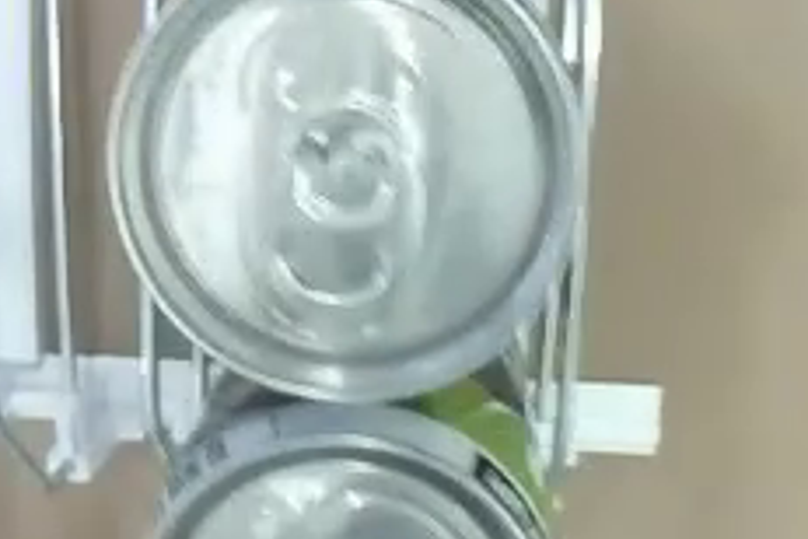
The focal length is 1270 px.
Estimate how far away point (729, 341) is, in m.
0.297
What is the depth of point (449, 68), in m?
0.140
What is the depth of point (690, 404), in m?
0.302
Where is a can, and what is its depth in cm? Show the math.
Location: (348, 127)
Endpoints: (110, 164), (582, 164)
Span in pixels = 582 − 110 = 472 px
True span ≈ 5.5 cm
Distance from the camera = focal length × true span / span in pixels = 1270 × 5.5 / 472 = 14.8 cm
